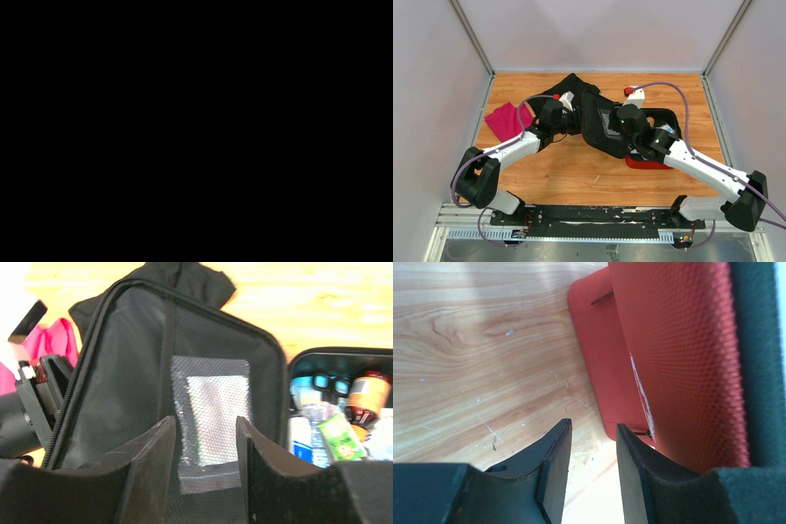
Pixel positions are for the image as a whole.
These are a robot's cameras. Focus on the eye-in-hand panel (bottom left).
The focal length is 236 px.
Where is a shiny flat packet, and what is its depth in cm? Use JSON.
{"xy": [217, 414], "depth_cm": 24.0}
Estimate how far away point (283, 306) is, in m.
0.441
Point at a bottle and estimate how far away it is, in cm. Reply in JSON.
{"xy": [367, 398], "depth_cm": 31.3}
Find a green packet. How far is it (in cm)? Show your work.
Location: (340, 442)
Edge pixels: (327, 448), (354, 432)
Size in the image = √((354 - 327)² + (448 - 432)²) = 31 px
Real size ≈ 4.0 cm
Distance = focal length × real size / size in the image = 236 × 4.0 / 31 = 30.5 cm
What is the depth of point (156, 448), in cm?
9.7
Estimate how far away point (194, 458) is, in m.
0.218
